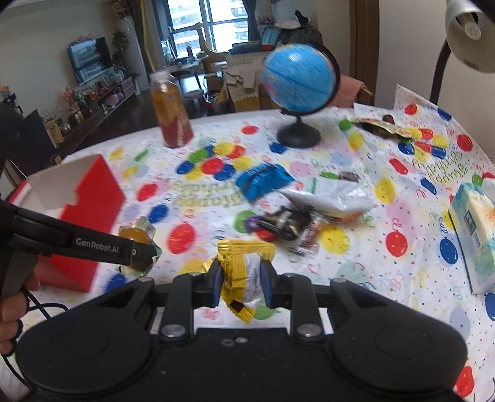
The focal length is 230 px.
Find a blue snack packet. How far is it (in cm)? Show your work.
Position in the image: (260, 180)
Opposite edges: (257, 165), (270, 191)
Span in pixels = √((270 − 257)² + (191 − 165)²) = 29 px
Actual span ≈ 4.6 cm
Depth = focal length × actual span / span in pixels = 230 × 4.6 / 29 = 36.5 cm
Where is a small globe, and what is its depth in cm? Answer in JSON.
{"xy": [298, 79], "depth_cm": 33.1}
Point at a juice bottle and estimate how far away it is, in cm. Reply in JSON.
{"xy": [172, 117], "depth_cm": 46.1}
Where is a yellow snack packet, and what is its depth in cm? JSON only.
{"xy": [239, 257], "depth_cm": 13.6}
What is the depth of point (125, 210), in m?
0.39
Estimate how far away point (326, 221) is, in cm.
29.3
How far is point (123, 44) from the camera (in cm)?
304.7
